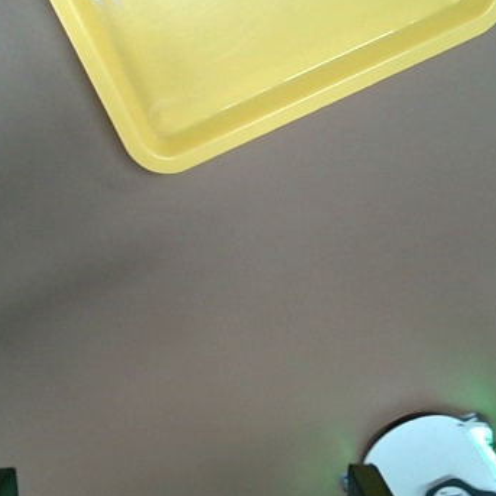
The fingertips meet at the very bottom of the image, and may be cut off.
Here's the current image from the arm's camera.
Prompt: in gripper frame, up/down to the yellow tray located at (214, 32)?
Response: 21.5 cm up

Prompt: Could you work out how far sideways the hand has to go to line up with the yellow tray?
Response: 0.9 cm to the right

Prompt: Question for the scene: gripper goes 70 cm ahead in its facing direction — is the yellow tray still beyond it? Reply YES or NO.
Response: NO

